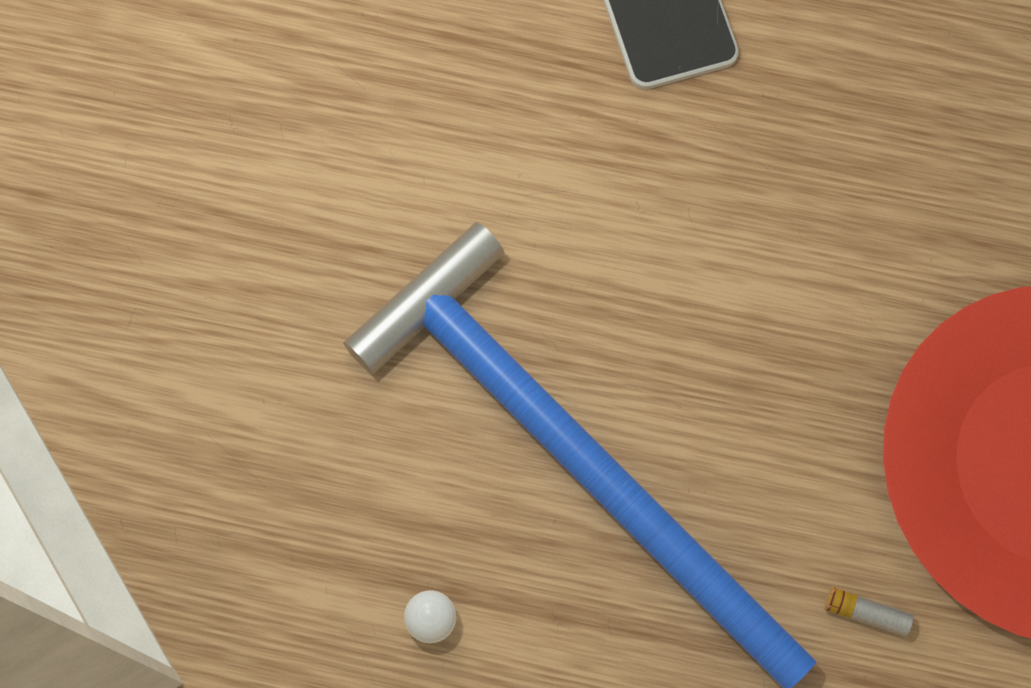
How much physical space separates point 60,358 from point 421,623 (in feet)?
0.910

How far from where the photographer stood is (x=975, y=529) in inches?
41.78

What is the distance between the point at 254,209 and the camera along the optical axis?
111.1cm

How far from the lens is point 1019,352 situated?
1089 millimetres

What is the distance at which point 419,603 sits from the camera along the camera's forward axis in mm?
1022

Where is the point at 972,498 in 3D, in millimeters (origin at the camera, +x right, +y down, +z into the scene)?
(274, 92, 1068)

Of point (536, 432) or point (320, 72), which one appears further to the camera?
point (320, 72)

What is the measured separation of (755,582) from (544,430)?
6.05 inches

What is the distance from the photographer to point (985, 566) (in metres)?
1.051

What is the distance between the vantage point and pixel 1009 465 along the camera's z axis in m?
1.074

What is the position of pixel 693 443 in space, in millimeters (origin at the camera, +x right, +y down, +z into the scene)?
(108, 60, 1078)

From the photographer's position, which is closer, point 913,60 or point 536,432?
point 536,432

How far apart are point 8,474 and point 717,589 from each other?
0.423 meters

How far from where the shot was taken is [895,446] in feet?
3.492

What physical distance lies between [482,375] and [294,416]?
0.386 ft

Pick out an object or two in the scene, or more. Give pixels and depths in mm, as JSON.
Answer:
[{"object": "hammer", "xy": [568, 441], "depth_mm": 1051}, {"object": "battery", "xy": [869, 611], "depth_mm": 1039}]

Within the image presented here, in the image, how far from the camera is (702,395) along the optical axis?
1.086 m
